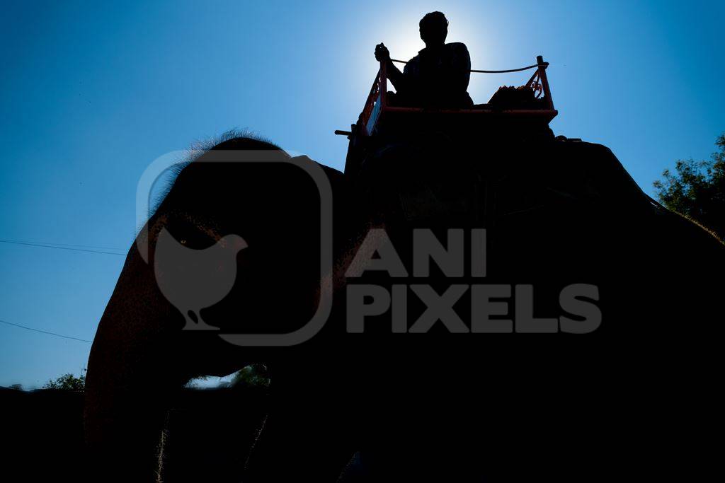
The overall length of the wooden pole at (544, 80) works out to 0.5 m.
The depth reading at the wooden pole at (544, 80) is 3.8 m.
